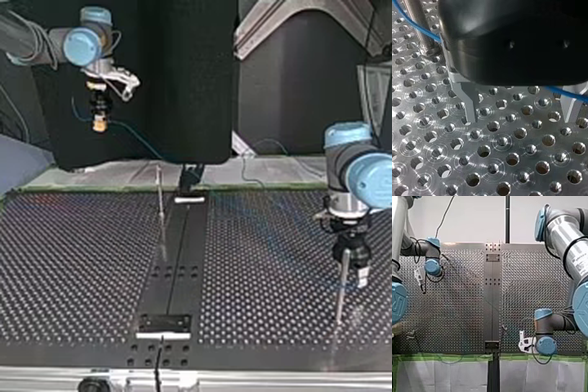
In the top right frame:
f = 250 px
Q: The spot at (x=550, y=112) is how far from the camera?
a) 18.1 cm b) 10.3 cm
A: a)
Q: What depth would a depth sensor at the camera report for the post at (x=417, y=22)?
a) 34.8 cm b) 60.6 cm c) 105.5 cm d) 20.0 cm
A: d)
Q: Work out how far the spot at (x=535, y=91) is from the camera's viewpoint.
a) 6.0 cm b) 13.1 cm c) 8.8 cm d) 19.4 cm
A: d)
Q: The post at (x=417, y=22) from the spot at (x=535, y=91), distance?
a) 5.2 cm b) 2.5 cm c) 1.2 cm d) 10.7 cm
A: d)
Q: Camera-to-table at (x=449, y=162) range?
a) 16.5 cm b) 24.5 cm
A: a)
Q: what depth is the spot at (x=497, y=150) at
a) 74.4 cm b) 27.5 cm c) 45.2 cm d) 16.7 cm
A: d)
